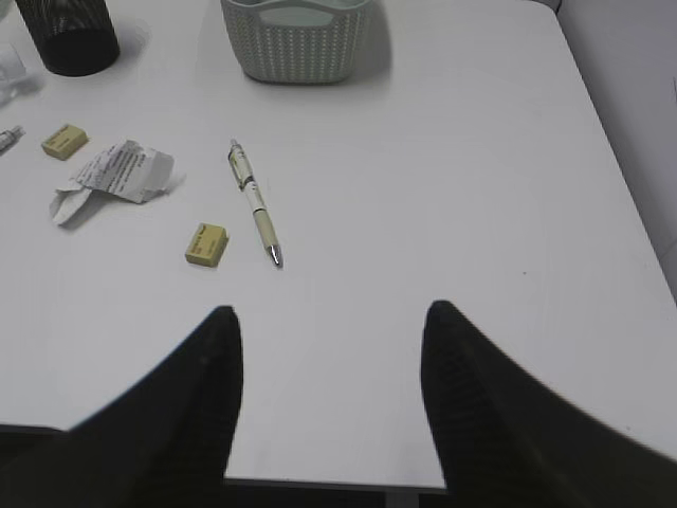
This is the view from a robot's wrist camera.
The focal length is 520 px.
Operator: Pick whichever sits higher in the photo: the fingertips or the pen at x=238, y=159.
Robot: the pen at x=238, y=159
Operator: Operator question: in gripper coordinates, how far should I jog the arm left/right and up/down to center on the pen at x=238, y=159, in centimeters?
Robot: 8.0 centimeters left, then 5.7 centimeters down
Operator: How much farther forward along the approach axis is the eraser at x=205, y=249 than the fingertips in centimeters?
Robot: roughly 26.0 centimeters
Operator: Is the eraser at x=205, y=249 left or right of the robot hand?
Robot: left
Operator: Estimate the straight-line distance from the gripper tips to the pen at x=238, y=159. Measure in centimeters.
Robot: roughly 36.5 centimeters
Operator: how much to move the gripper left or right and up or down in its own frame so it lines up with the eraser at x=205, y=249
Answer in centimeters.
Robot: 9.4 centimeters left, then 10.1 centimeters down
